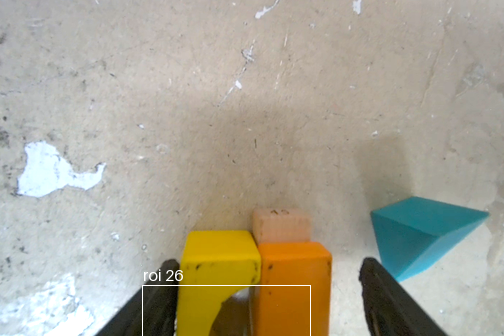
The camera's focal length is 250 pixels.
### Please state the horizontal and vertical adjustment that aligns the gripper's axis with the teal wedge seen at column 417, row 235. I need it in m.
Right: 0.06 m and up: 0.01 m.

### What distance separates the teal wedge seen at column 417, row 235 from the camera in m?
0.10 m.

